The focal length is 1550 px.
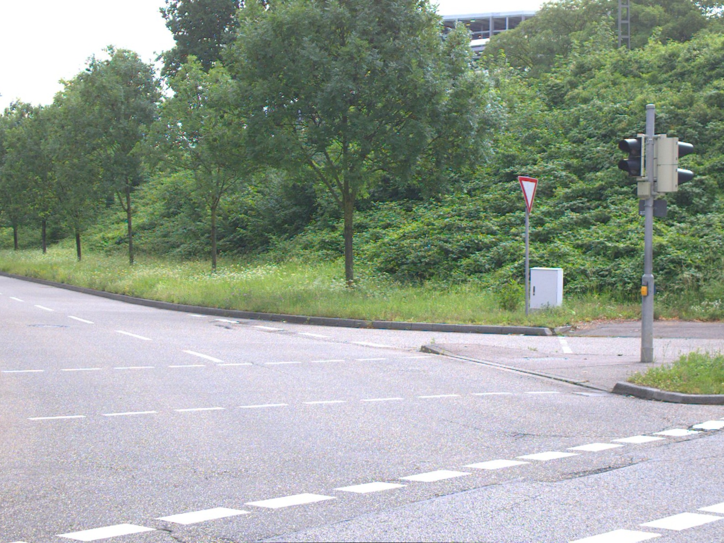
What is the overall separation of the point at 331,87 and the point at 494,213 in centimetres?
684

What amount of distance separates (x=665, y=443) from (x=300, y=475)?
354 centimetres

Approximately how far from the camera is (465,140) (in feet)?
132

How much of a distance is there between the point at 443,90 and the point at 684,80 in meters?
11.2

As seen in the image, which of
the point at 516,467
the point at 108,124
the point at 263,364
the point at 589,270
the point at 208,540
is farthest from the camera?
the point at 108,124

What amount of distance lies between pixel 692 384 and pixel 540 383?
1.91m

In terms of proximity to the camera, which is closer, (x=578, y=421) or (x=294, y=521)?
(x=294, y=521)

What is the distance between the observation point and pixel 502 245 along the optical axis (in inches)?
1512

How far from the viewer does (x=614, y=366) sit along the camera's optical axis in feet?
67.4

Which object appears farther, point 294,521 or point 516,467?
point 516,467

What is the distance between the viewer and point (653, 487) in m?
9.92

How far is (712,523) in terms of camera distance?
867 centimetres

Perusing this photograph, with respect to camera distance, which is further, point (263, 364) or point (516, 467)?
point (263, 364)

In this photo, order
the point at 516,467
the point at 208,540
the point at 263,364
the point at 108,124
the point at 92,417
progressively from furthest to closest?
the point at 108,124
the point at 263,364
the point at 92,417
the point at 516,467
the point at 208,540

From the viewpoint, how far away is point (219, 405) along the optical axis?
14.9 meters

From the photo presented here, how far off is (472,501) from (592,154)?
34.3m

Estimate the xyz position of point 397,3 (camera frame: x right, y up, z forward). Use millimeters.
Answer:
(861, 6459, 37629)

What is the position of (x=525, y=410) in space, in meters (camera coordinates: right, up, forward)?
(1.56, -1.32, 14.82)

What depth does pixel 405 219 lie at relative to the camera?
48.8 meters

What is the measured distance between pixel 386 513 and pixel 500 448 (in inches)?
124

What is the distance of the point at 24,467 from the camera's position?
10.8m

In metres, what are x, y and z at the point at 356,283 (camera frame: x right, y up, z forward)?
(-0.13, -0.31, 39.68)

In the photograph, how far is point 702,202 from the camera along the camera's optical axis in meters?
37.9
